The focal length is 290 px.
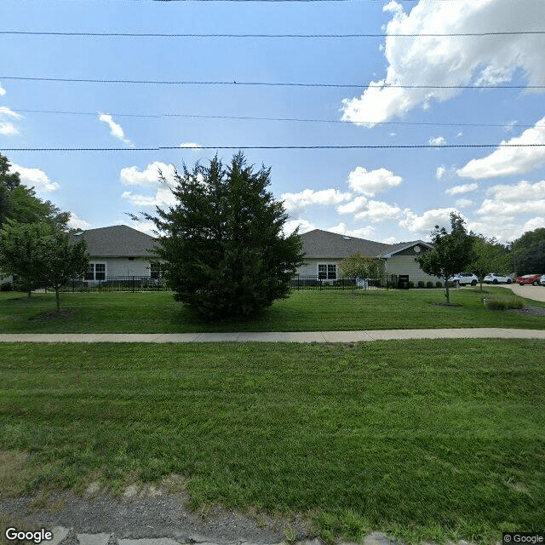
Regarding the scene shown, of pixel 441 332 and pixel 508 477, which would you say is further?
pixel 441 332

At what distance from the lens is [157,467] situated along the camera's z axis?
2664 millimetres

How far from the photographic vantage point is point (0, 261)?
442 inches

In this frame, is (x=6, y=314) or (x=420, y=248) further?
(x=420, y=248)

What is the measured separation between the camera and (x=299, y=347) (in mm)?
6496

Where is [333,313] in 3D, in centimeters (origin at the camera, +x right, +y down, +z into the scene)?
(207, 140, 998)

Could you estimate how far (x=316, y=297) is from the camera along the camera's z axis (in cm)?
1430

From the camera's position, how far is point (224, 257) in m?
8.80

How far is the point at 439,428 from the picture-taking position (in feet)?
10.6

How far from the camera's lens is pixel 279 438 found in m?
3.09

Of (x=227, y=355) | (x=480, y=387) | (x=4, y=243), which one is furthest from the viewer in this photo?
(x=4, y=243)

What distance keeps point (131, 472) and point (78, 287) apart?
75.1 feet

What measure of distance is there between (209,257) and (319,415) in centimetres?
631

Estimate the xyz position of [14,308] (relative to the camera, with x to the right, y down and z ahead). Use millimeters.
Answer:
(-10091, 1418, 11516)

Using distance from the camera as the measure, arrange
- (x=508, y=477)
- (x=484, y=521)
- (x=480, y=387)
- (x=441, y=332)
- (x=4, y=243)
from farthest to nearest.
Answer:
(x=4, y=243)
(x=441, y=332)
(x=480, y=387)
(x=508, y=477)
(x=484, y=521)

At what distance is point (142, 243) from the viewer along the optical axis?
25.5 m

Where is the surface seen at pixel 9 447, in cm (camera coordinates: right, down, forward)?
(-266, 177, 298)

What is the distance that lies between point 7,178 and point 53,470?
41.7 metres

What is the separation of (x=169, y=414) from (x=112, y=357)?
10.3 ft

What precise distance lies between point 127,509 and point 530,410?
4.56 meters

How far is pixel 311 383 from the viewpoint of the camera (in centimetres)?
454

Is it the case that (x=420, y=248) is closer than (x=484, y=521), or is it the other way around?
(x=484, y=521)

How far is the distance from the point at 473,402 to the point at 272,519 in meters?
3.22
